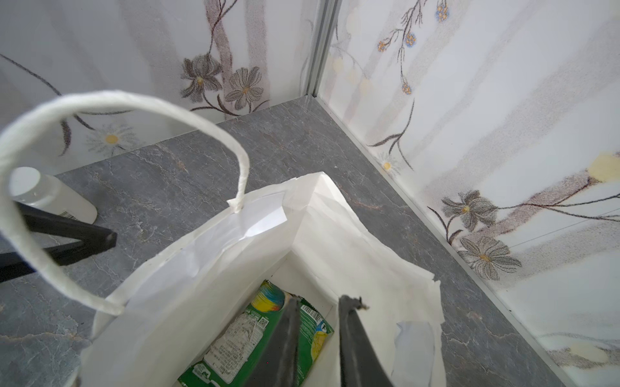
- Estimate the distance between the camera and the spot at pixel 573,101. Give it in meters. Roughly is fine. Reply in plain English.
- About 0.30 m.
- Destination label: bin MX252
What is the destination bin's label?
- The destination bin is labelled MX252.
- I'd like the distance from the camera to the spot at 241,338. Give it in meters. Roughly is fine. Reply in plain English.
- It's about 0.28 m away.
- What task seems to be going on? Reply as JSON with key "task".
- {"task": "putting items into or taking them out of a paper bag"}
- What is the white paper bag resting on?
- A grey marble-look surface
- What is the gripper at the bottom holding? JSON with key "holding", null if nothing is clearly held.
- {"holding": null}
